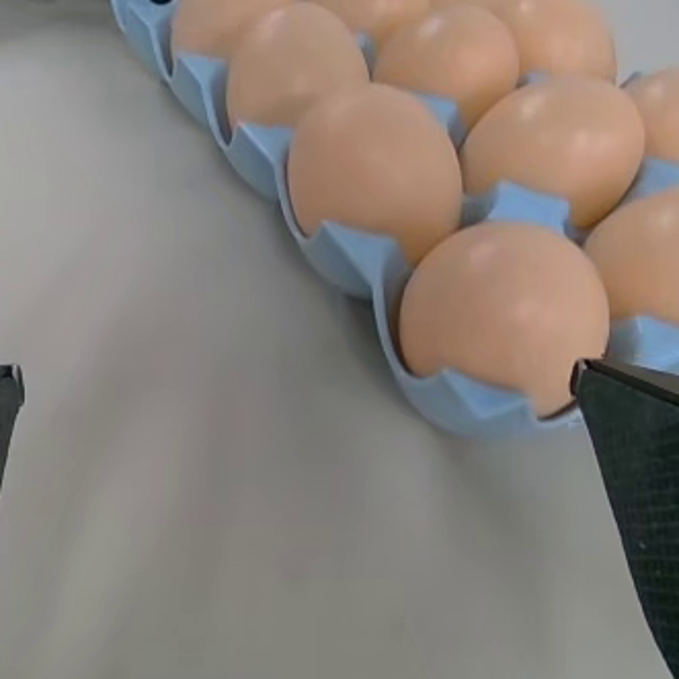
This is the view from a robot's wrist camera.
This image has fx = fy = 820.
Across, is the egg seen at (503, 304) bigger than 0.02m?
Yes.
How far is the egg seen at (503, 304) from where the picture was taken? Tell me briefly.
It's about 0.155m away.
